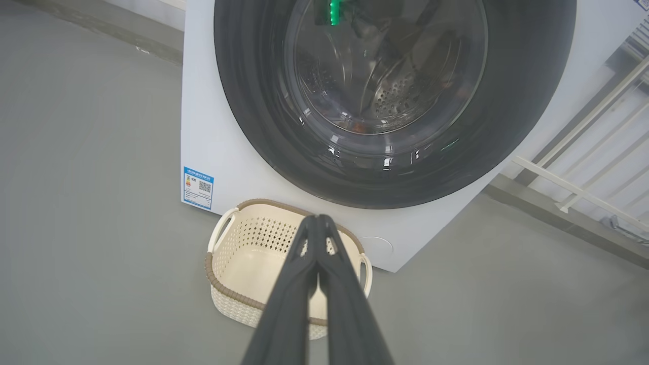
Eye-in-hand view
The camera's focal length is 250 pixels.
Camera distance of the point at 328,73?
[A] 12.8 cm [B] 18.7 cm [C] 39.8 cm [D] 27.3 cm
[C]
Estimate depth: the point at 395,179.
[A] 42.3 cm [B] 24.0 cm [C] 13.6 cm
[A]
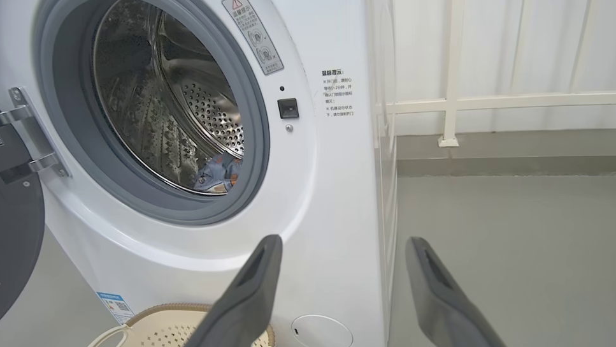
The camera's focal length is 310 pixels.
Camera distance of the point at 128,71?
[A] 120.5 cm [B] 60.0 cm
[B]
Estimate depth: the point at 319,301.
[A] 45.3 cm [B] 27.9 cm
[A]
